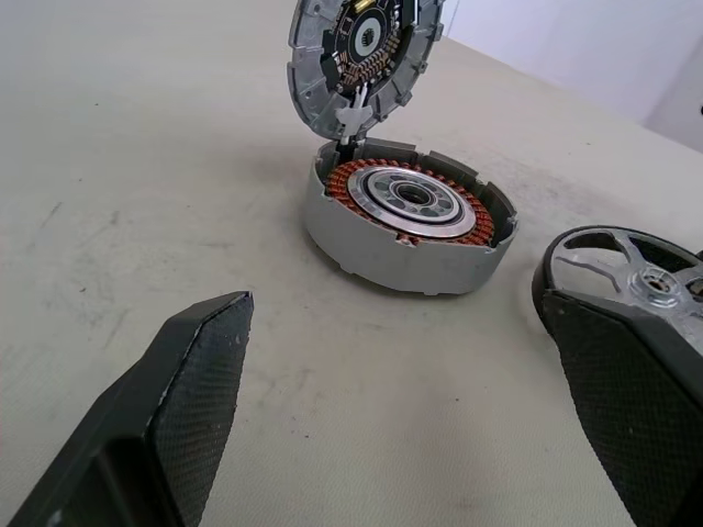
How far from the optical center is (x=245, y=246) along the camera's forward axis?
6.80 inches

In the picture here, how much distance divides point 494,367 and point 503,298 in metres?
0.044

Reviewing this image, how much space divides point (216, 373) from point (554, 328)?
7.3cm

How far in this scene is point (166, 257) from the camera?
15.7 centimetres

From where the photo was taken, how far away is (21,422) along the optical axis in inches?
3.96

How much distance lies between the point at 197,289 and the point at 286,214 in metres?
0.063

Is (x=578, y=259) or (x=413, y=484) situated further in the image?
(x=578, y=259)

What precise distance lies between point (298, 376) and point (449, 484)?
51 millimetres

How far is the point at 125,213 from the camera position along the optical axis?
0.559ft

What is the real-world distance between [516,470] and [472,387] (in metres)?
0.029

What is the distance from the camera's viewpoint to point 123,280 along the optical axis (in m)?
0.143

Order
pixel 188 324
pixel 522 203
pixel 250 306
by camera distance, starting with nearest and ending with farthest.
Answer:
pixel 188 324 < pixel 250 306 < pixel 522 203

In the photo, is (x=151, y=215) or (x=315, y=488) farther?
(x=151, y=215)

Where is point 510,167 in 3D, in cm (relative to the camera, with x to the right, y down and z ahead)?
(11.4, -7.3, 31.7)

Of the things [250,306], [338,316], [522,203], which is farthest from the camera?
[522,203]

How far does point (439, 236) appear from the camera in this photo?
6.71 inches

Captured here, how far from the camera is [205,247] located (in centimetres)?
16.6

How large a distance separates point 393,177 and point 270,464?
0.135 meters

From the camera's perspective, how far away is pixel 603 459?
0.079 meters

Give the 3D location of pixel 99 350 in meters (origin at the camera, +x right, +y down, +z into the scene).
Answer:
(-0.072, 0.024, 0.121)

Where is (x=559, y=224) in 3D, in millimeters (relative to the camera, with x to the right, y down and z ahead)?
(124, -26, 261)

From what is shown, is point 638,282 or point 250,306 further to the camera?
point 638,282

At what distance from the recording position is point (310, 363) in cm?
13.4
